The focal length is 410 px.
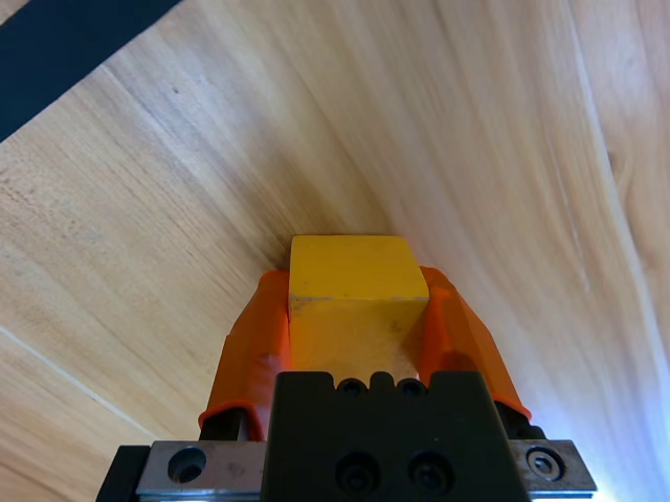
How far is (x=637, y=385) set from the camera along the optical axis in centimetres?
20.8

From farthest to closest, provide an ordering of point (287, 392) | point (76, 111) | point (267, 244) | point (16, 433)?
point (16, 433)
point (267, 244)
point (76, 111)
point (287, 392)

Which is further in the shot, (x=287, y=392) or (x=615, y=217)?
(x=615, y=217)

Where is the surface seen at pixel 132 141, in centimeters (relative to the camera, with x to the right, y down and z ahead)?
(-6.2, -3.6, 12.4)

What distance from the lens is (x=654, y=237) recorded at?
165 mm

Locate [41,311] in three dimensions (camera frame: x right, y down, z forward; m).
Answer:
(-0.107, 0.019, 0.147)

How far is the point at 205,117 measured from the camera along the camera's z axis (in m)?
0.12

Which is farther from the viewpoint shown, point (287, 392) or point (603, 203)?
point (603, 203)

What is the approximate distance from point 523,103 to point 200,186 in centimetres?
10.9

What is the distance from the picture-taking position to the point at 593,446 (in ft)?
0.75

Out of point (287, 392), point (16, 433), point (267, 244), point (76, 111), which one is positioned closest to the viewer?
point (287, 392)

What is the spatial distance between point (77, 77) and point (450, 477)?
13.4 cm

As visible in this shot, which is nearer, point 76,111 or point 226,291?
point 76,111

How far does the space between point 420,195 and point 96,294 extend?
0.12m

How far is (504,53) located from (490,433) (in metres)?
0.11

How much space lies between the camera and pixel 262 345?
0.10 metres

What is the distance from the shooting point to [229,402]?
8.9 centimetres

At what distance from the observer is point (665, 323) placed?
0.619 ft

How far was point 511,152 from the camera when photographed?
0.459 feet

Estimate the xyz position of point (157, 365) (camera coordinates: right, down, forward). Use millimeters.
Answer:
(-72, 43, 165)

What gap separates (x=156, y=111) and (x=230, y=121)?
2.2cm

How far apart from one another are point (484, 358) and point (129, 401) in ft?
0.49

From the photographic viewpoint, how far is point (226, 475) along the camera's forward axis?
74 mm
